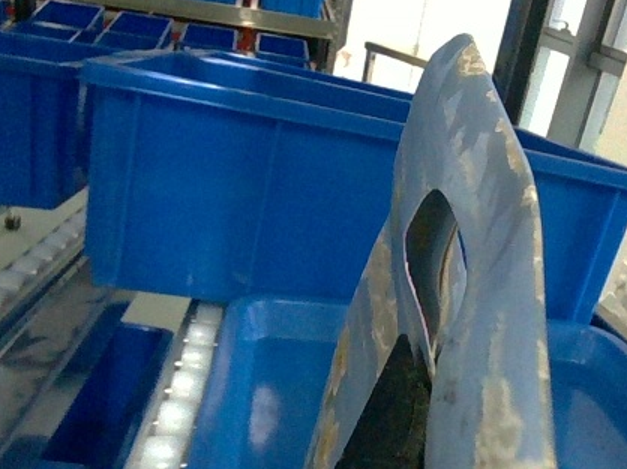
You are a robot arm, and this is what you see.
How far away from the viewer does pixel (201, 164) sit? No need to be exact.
42 centimeters

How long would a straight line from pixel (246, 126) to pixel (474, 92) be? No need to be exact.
34 centimeters

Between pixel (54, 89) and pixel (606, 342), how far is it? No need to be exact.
59 centimeters

